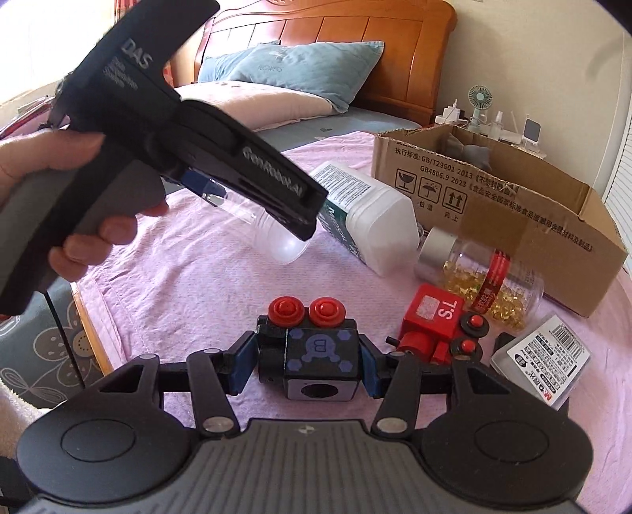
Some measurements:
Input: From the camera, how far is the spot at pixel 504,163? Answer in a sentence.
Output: Along the camera's viewing axis, the spot at pixel 504,163 is 35.3 centimetres out.
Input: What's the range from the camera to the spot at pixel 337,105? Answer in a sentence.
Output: From the look of it, the spot at pixel 337,105 is 94.6 centimetres from the camera.
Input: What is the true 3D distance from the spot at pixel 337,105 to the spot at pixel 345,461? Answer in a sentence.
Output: A string stretched from the spot at pixel 337,105 to the spot at pixel 345,461 would measure 110.8 centimetres.
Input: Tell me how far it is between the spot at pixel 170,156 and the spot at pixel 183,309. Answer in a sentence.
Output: A string stretched from the spot at pixel 170,156 to the spot at pixel 183,309 would measure 10.3 centimetres.
